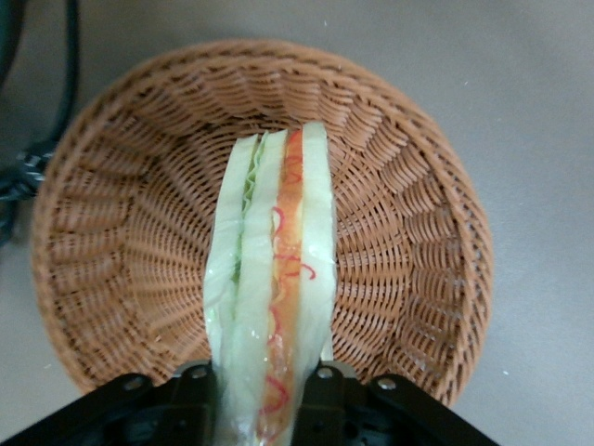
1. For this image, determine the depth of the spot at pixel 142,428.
About 4.1in
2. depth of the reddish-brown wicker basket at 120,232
About 10.7in
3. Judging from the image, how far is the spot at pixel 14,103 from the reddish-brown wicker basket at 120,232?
About 5.2in
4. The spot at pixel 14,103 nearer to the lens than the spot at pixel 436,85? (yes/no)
No
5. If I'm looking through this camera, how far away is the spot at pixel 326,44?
About 9.6in
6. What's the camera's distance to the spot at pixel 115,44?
About 10.3in
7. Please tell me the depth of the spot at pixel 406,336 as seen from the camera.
About 9.9in
